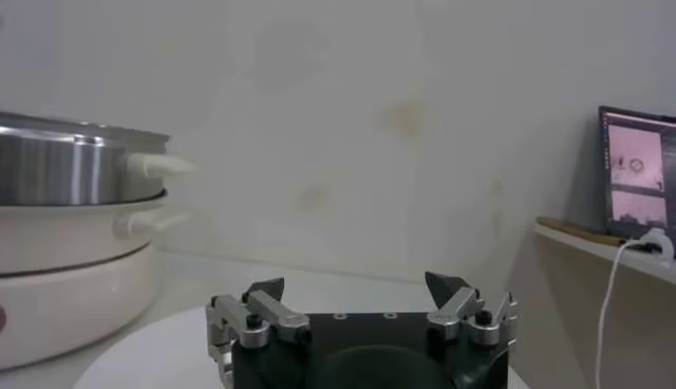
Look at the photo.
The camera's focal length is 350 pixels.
Q: Estimate the real-world distance between the spot at pixel (400,370) and the lit screen @ (636,173). Reply in plain English.
A: I'd say 75.5 centimeters.
Q: What's the z-distance of the spot at pixel (121,327) from the camera? Reply in plain English.
A: Maybe 37.8 centimeters.
Q: Please compare the spot at pixel (580,271) and the steamer @ (63,160) and say which is nearer to the camera. Reply in plain English.
A: the steamer @ (63,160)
Q: Identify whichever of the lit screen @ (636,173) and the spot at pixel (139,260) lies farther from the camera. Reply in plain English.
A: The lit screen @ (636,173), by depth.
Q: How much further away from here is the spot at pixel (188,264) than the spot at pixel (400,370)? Reply in plain English.
A: 49.1 centimeters farther.
Q: What depth does the camera see the spot at pixel (508,282) at? Reply in plain English.
A: Approximately 70.1 centimeters.
Q: Along the viewing direction, how far away is the spot at pixel (74,294)? Reply in plain English.
A: I'd say 31.8 centimeters.
Q: Estimate the true distance between the spot at pixel (121,327) and the steamer @ (63,160). Reply in plain English.
A: Approximately 19.3 centimeters.
